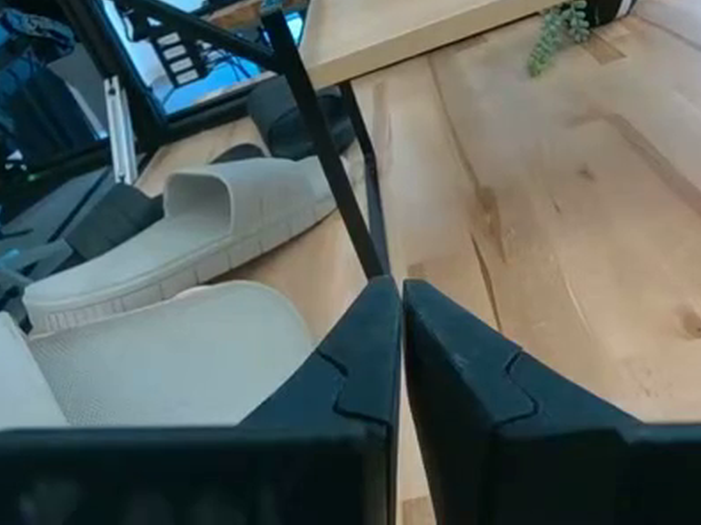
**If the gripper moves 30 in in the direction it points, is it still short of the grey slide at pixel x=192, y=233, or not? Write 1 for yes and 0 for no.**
0

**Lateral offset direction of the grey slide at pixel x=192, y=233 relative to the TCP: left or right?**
Left.

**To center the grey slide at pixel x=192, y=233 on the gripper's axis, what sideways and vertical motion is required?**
5.1 in to the left; 4.3 in down.

